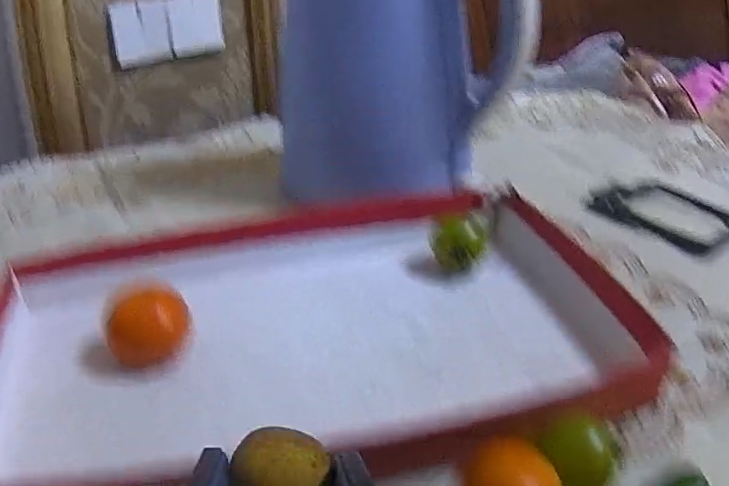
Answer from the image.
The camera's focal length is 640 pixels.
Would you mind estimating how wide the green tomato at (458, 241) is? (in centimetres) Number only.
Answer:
3.4
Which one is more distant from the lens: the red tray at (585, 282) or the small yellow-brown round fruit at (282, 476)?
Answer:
red tray
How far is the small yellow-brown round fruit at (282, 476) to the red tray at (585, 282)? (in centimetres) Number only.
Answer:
25.4
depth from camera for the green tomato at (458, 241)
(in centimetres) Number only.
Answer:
35.8
